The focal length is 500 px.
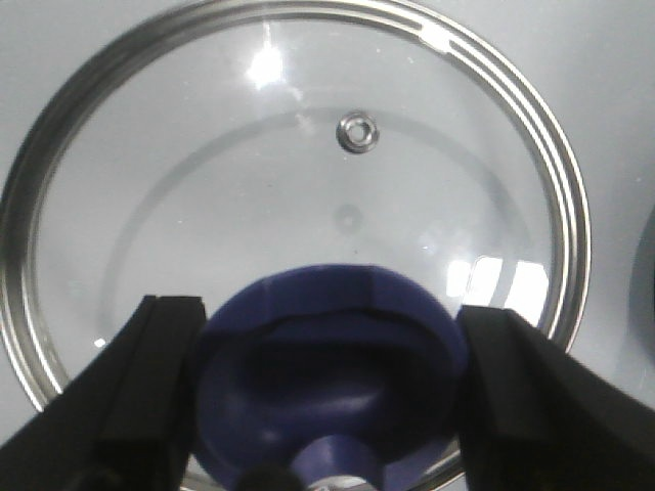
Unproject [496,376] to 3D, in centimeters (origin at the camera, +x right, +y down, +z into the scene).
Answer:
(2.9, 2.7, 8.8)

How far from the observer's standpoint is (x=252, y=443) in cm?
9.2

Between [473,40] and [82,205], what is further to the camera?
[82,205]

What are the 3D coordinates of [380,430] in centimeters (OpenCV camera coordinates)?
(1.0, 3.8, 9.3)

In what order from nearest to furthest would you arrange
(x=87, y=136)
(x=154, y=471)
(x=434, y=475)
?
(x=154, y=471)
(x=434, y=475)
(x=87, y=136)

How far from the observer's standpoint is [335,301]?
0.086 m

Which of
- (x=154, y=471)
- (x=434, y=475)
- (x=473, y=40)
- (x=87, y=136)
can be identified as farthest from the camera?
(x=87, y=136)

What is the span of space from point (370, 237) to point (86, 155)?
110 millimetres

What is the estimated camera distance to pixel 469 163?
0.615ft

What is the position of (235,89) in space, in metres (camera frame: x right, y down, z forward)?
(-0.033, -0.048, 0.179)

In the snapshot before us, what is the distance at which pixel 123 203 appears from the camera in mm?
190

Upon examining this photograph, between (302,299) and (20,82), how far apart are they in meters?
0.154

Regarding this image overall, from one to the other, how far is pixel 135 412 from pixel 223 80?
0.427ft

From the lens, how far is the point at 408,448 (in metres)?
0.095

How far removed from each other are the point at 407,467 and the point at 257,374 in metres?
0.035

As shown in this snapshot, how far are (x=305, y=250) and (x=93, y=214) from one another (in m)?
0.081

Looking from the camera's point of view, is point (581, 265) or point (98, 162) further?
point (98, 162)

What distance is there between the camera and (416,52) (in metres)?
0.178

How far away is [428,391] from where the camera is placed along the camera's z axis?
92mm

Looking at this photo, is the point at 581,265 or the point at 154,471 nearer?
the point at 154,471

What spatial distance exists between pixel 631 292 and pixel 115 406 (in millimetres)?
191

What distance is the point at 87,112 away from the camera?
141 mm

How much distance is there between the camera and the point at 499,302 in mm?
198
